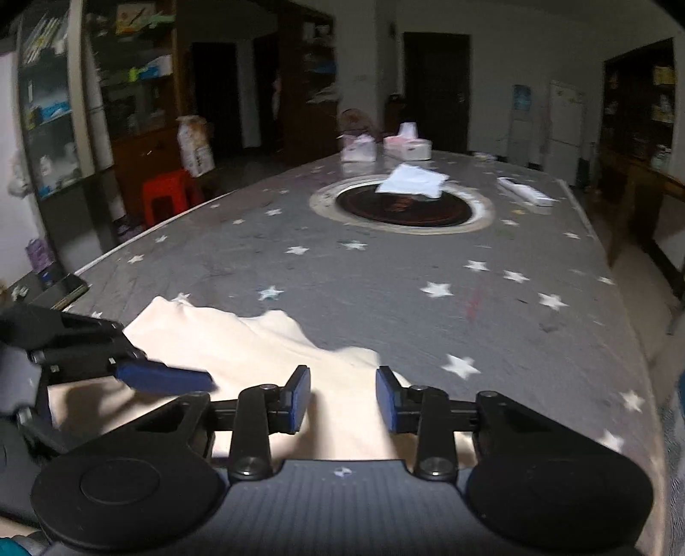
### What is the depth value of the surface at [392, 440]?
15.4 cm

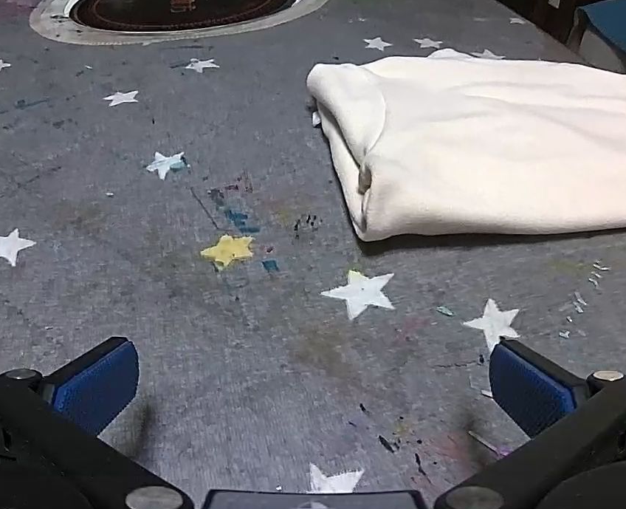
### What is the depth value of the grey star-printed table covering at pixel [53, 163]?
28.0 cm

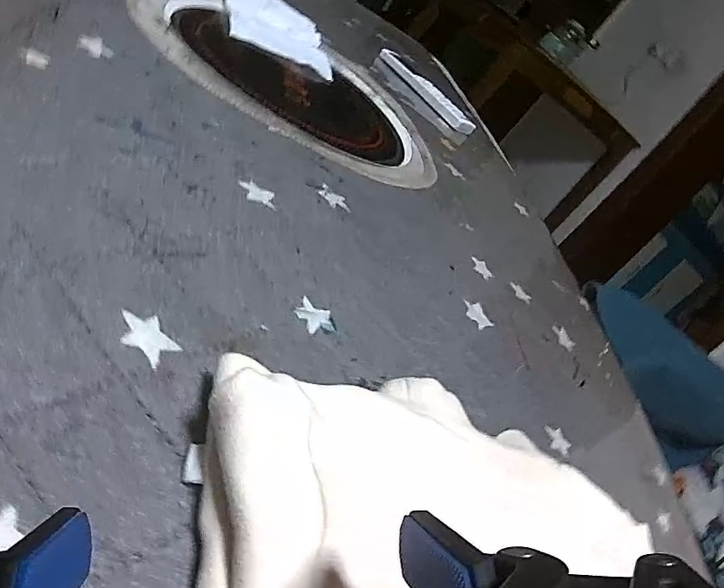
### What is the depth value of the surface at [541, 149]?
303.4 cm

